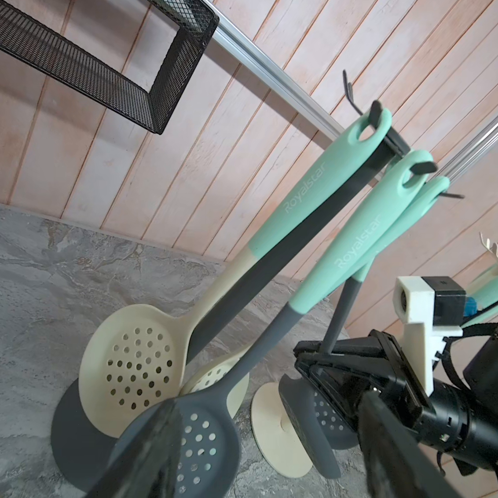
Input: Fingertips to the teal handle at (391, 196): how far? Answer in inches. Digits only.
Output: 4.4
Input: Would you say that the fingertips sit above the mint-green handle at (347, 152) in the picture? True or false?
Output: False.
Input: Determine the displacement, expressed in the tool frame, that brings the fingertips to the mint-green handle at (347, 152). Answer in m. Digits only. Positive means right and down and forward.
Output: 0.041, -0.056, 0.100
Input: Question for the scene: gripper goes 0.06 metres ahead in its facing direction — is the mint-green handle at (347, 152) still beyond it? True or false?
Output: True.
